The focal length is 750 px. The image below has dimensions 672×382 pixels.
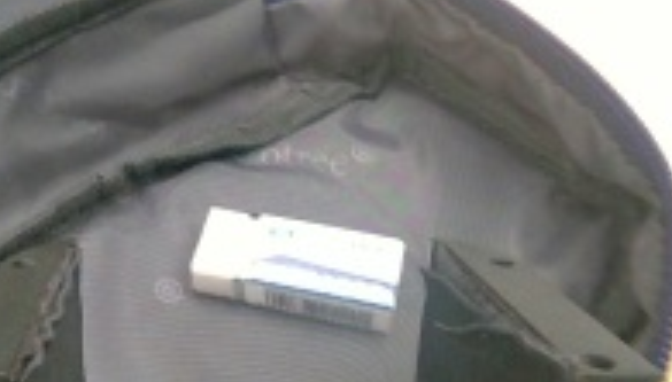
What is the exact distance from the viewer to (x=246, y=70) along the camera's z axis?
0.20 m

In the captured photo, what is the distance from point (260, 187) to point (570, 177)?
0.07 m

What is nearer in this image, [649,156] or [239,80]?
[649,156]

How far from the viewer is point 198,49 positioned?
188mm

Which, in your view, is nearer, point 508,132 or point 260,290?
point 260,290

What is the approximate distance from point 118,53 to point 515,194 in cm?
9.9

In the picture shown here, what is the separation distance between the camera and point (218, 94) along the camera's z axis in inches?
7.69

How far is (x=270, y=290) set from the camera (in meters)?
0.16

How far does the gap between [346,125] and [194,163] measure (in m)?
0.04

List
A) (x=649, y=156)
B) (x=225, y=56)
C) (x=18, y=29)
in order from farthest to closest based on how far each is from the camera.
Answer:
(x=225, y=56) > (x=18, y=29) > (x=649, y=156)

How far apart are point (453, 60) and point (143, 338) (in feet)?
0.34

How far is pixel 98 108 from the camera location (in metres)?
0.18

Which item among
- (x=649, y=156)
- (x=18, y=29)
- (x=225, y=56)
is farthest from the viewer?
(x=225, y=56)

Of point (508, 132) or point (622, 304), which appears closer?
point (622, 304)

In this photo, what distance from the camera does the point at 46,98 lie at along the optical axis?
17.3 cm

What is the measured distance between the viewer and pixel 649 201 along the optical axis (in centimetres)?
14.6

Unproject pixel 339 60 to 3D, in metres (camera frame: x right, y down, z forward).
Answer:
(0.000, -0.034, 0.205)

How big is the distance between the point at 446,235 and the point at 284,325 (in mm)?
42

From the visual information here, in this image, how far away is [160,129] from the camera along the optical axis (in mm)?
188

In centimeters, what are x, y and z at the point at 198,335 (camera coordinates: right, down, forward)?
(-3.0, 3.1, 15.7)

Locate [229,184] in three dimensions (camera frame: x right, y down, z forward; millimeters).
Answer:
(-26, -2, 182)

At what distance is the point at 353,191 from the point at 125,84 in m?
0.06

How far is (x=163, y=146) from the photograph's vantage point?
186mm
